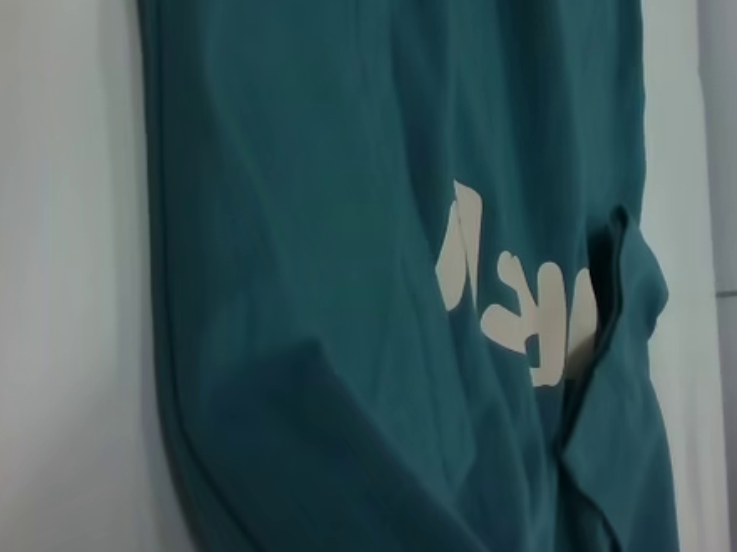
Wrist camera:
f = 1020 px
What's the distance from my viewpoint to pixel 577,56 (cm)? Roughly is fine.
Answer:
50 centimetres
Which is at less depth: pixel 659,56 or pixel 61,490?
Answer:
Pixel 61,490
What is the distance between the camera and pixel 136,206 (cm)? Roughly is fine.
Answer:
19 centimetres
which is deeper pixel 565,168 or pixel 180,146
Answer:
Pixel 565,168
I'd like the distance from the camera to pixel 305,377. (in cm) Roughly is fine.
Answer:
21 centimetres
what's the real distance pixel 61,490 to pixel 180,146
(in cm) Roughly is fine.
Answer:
7 centimetres
